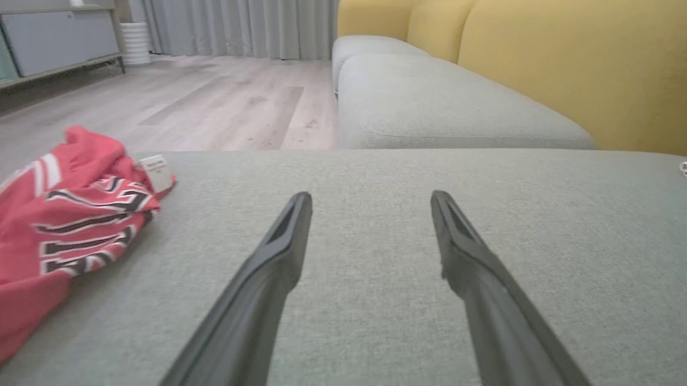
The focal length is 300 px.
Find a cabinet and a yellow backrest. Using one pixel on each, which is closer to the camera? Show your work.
Cabinet: pixel (36, 40), depth ~ 157.9 cm
Yellow backrest: pixel (592, 52), depth ~ 73.7 cm
Depths: 73.7 < 157.9
Closer: yellow backrest
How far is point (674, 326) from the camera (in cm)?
18.8
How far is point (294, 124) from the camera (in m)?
1.567
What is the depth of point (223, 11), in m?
3.162
